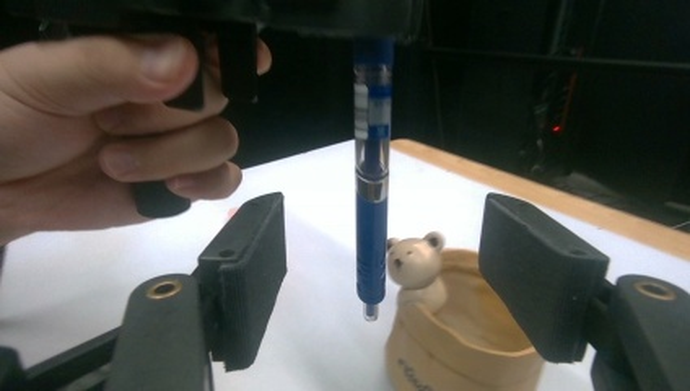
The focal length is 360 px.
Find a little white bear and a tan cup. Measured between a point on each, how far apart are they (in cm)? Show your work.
Little white bear: at (412, 261), depth ≈ 16.8 cm
Tan cup: at (461, 347), depth ≈ 15.4 cm
Offset in the image plane ≈ 4.0 cm
Depth offset = 16.8 − 15.4 = 1.4 cm
Distance = √(offset in the image plane² + depth offset²) = √(4.0² + 1.4²) = 4.2 cm
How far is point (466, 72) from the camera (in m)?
1.39
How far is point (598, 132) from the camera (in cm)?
165.1
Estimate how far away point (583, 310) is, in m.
0.07
